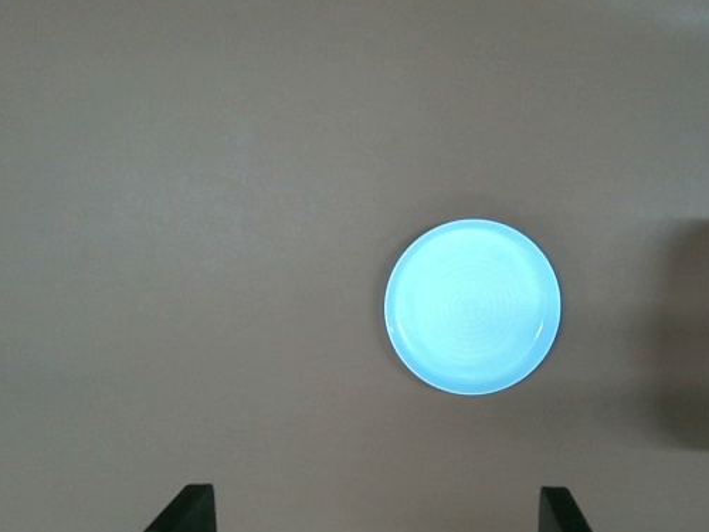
> What's the image-vertical offset of the light blue plate @ x=472, y=307 from the gripper's line in the wrist camera?
Up 2.7 centimeters.
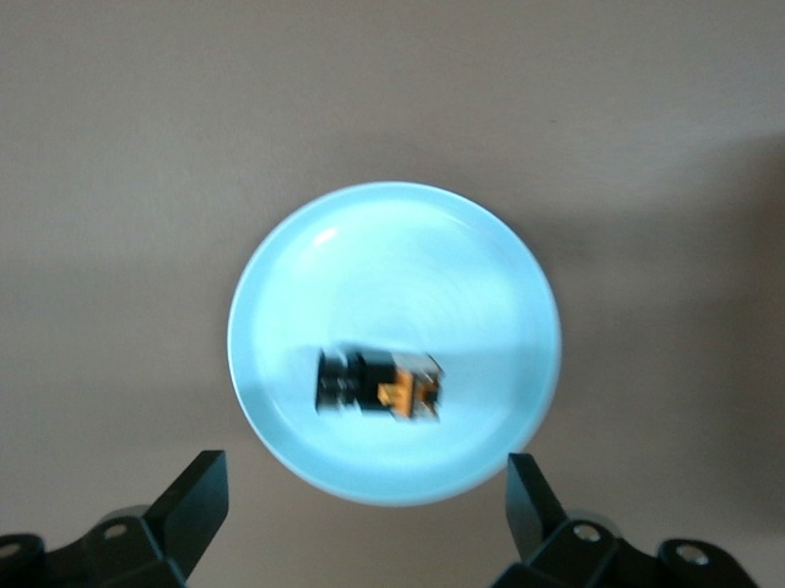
> What's the image-vertical offset of the switch @ x=379, y=381 from the gripper's line in the wrist camera?
Up 1.2 centimeters.
